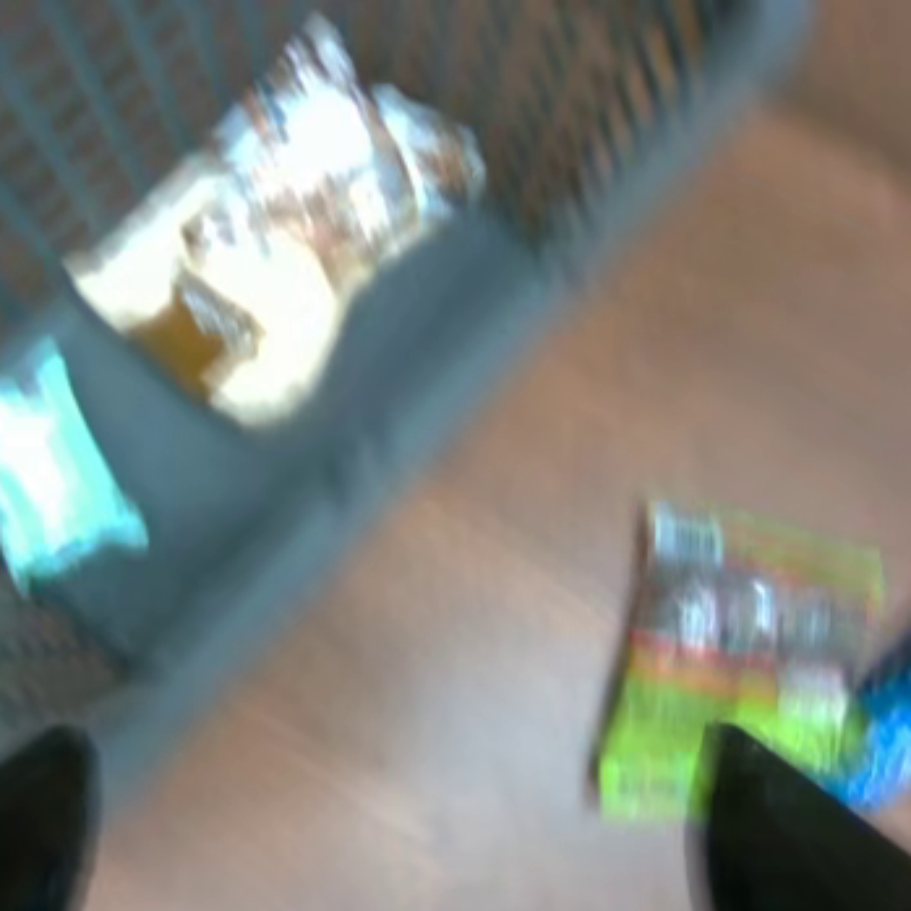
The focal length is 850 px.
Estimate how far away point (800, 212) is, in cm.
59.3
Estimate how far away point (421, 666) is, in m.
0.51
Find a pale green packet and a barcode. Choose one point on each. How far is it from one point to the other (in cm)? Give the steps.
Pale green packet: pixel (16, 434), depth ≈ 48.7 cm
Barcode: pixel (687, 536), depth ≈ 53.0 cm
Gap across the image ≈ 40.6 cm
Depth gap = 53.0 - 48.7 = 4.3 cm
Total distance = √(gap across the image² + depth gap²) = √(40.6² + 4.3²) = 40.8 cm
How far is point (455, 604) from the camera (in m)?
0.52
